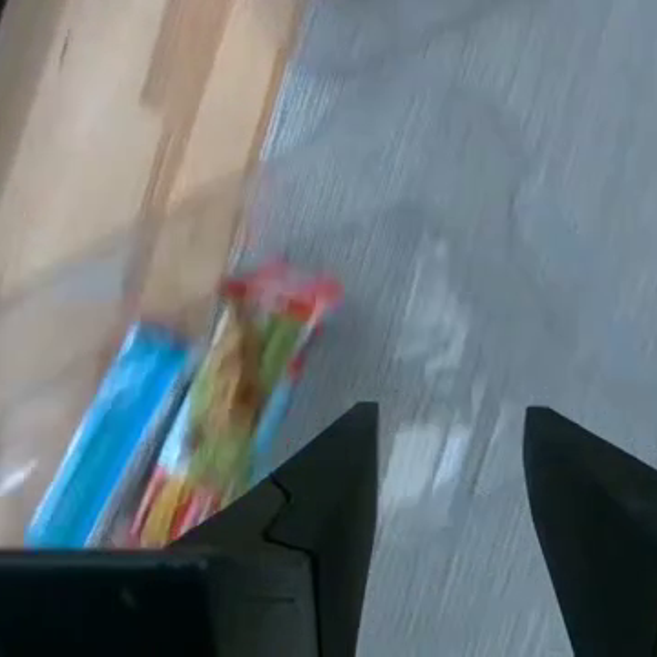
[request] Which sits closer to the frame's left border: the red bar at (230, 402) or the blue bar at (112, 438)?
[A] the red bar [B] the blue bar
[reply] [B] the blue bar
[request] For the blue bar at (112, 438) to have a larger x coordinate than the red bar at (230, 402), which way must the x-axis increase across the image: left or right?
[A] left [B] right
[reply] [A] left
